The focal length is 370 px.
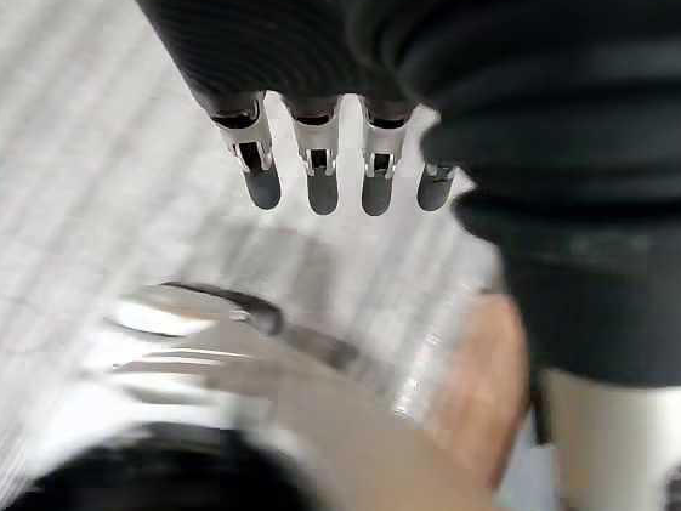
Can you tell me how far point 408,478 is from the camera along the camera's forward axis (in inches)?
5.87

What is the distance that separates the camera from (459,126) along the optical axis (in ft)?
0.20

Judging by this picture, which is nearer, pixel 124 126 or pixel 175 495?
pixel 175 495

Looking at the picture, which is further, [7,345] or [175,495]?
[7,345]

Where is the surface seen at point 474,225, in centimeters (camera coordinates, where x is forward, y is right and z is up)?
(6.8, 2.5, 0.6)

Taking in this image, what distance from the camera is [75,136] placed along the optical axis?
1.656ft

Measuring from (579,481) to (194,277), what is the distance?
1.700ft

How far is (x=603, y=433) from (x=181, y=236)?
53.5cm

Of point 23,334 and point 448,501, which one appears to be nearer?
point 448,501

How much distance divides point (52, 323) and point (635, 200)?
601 millimetres

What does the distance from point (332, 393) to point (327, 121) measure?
140mm

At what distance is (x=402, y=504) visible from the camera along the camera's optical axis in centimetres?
13.7

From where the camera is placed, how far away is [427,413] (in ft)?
1.89

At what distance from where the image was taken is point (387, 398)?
564 millimetres

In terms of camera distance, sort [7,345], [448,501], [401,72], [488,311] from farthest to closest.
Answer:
[488,311] → [7,345] → [448,501] → [401,72]

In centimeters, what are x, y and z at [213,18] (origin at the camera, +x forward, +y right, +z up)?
(7.3, -2.5, 4.6)

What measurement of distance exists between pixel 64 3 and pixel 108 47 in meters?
0.09

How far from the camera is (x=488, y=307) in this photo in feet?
1.97

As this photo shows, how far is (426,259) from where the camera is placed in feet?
1.98

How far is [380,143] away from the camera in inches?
5.88

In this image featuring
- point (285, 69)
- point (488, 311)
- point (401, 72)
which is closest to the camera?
point (401, 72)

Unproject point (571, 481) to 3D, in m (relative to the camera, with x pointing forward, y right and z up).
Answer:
(0.068, 0.044, -0.043)

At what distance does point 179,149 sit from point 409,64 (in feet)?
1.76
